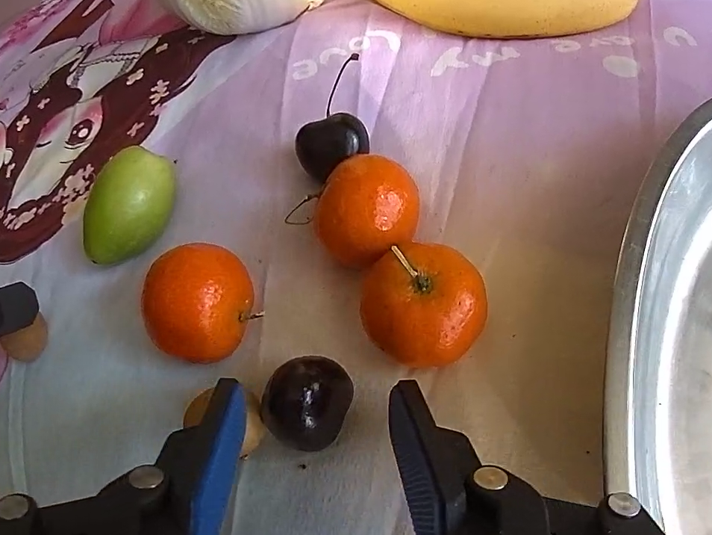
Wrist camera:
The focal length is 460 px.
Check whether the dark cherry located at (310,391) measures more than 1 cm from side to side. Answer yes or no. yes
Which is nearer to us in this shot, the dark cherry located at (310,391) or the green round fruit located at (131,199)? The dark cherry is nearer.
